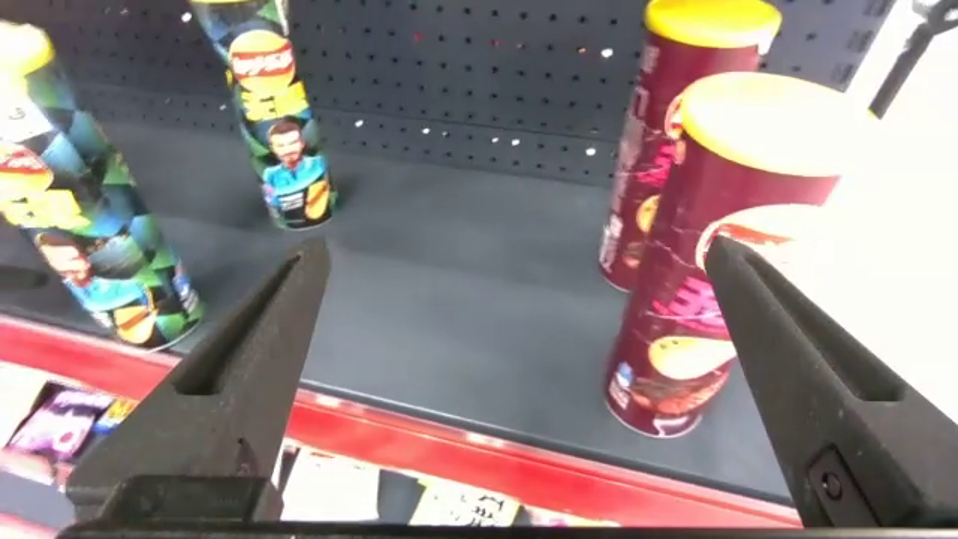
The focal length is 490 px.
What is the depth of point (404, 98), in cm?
49.8
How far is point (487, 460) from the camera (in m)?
0.312
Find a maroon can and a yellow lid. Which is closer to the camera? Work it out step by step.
Maroon can: pixel (776, 129), depth ~ 17.1 cm
Yellow lid: pixel (704, 23), depth ~ 25.7 cm
Compare the depths: 17.1 < 25.7
Closer: maroon can
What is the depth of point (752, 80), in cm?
19.7
